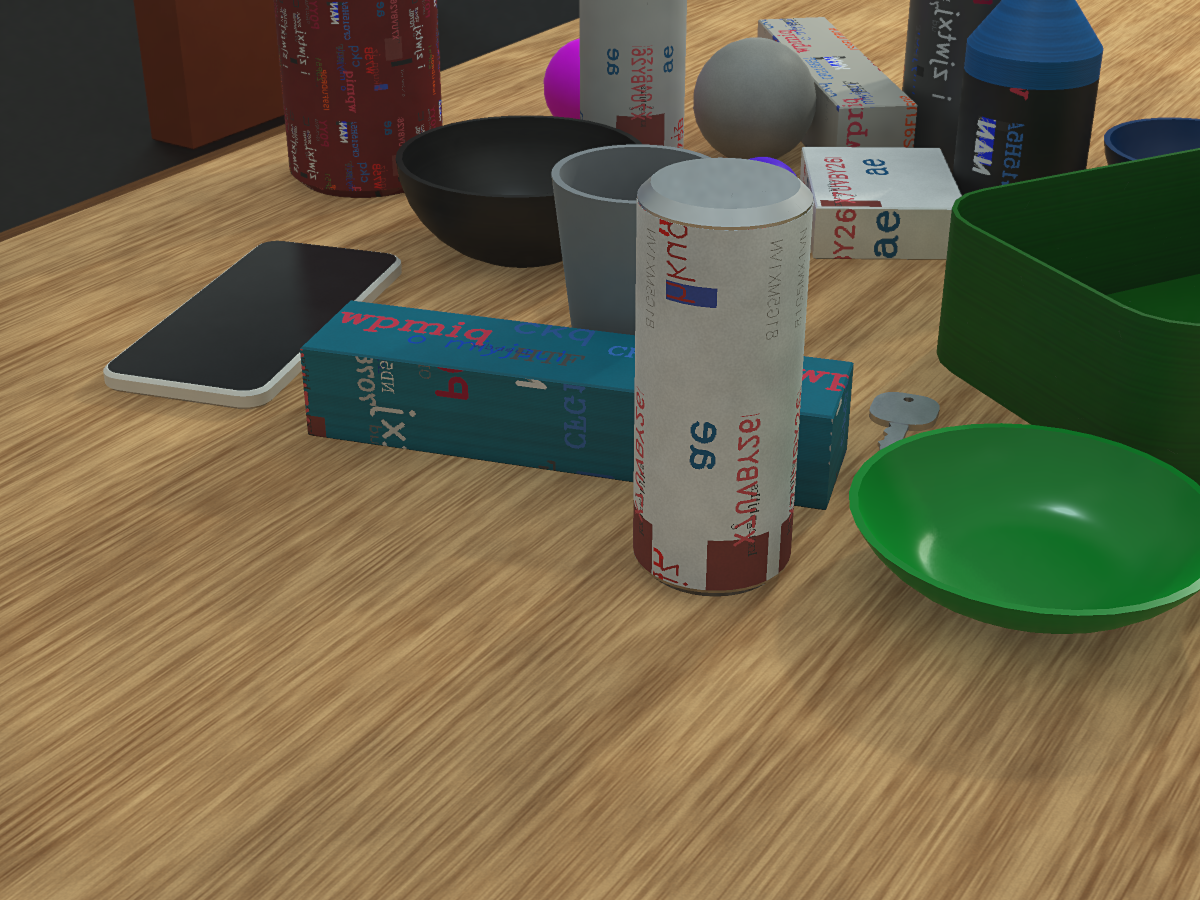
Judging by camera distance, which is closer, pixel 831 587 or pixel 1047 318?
pixel 831 587

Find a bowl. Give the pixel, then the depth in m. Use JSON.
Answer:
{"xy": [1032, 526], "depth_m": 0.579}

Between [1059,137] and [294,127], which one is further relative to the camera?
[294,127]

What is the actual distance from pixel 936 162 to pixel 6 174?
2374 mm

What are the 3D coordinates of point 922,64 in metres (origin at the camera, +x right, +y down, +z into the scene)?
(0.170, -0.203, 0.883)

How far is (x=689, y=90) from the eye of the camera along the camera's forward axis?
3.419 ft

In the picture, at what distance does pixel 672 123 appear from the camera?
0.839 m

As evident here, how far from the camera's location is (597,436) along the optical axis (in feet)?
1.995

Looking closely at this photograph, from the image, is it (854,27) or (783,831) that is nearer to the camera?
(783,831)

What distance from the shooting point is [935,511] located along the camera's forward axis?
22.89 inches

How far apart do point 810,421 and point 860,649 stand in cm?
9.3

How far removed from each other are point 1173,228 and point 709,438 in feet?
1.128

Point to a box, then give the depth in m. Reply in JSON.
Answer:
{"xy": [879, 202], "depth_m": 0.793}

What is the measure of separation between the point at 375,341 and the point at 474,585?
123 mm

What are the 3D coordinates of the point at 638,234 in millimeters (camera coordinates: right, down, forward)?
(12, -65, 506)

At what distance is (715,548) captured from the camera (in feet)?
1.754

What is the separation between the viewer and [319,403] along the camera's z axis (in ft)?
2.088

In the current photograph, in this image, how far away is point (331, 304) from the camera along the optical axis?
734 mm

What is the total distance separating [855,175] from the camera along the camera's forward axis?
82.6 cm
